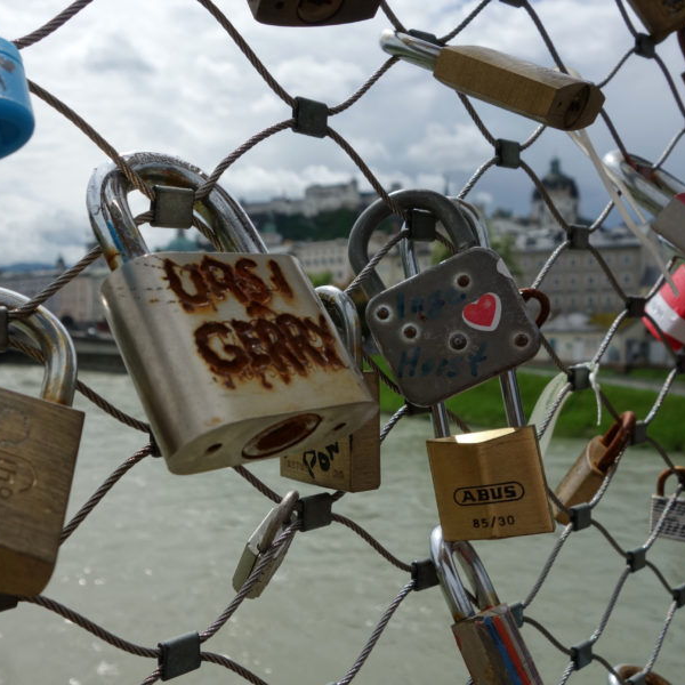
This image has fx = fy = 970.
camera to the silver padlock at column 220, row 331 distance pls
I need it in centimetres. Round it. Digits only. 19
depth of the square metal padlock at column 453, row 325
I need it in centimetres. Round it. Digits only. 23
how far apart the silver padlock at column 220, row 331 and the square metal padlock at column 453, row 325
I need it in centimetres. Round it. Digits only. 7
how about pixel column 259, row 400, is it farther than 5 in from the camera Yes.
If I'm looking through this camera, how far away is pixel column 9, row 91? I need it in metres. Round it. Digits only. 0.18
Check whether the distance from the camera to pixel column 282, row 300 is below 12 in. Yes.
